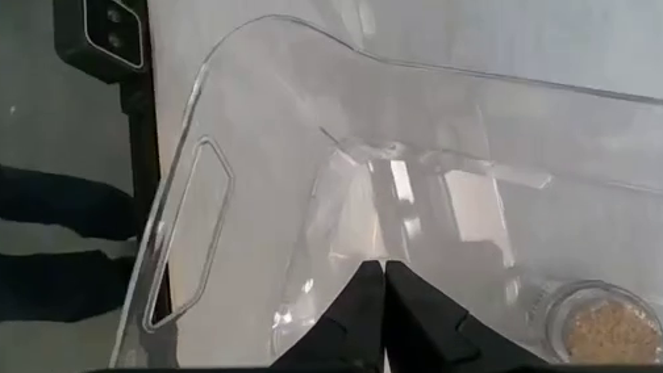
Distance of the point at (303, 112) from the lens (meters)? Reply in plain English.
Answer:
That's 0.264 metres.
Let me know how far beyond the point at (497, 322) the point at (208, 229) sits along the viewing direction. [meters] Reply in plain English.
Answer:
Roughly 0.063 metres farther from the camera.
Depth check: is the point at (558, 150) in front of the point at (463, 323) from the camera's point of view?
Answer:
no
